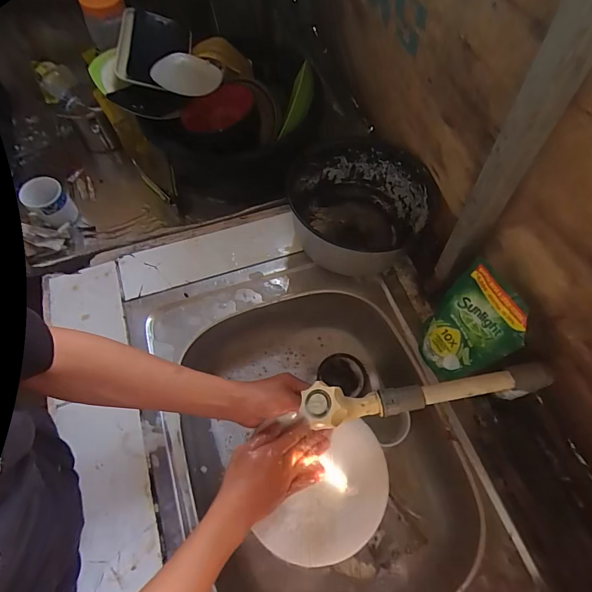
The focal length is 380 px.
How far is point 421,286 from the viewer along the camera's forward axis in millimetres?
653

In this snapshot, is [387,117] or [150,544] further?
[387,117]

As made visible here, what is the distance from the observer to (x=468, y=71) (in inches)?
17.55

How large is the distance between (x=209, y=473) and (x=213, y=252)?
36.5cm

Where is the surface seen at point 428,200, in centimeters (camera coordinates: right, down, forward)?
(22.3, -16.1, 63.6)

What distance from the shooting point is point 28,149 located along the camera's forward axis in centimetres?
103.6

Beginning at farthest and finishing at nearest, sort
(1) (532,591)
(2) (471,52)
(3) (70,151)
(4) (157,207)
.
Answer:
(3) (70,151), (4) (157,207), (1) (532,591), (2) (471,52)

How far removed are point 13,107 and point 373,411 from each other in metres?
1.33

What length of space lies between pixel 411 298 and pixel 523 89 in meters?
0.36

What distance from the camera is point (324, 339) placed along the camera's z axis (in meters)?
0.72

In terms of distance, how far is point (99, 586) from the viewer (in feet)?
1.52

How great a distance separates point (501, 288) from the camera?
471 mm

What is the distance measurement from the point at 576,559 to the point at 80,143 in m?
1.34

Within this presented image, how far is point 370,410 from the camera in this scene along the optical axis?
455 mm

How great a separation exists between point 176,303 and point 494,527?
57.2cm

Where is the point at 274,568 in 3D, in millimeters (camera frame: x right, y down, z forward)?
(-32, 407, 568)

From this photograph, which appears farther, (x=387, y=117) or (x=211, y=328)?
(x=387, y=117)

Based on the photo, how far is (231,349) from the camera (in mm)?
677

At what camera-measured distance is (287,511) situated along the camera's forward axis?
504mm

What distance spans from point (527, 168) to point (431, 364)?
0.31 m

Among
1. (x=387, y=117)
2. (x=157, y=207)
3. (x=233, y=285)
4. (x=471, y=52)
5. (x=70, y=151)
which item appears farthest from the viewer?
(x=70, y=151)

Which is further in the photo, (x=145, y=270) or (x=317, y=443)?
(x=145, y=270)

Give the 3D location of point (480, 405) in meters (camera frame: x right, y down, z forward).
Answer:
(0.277, 0.164, 0.569)
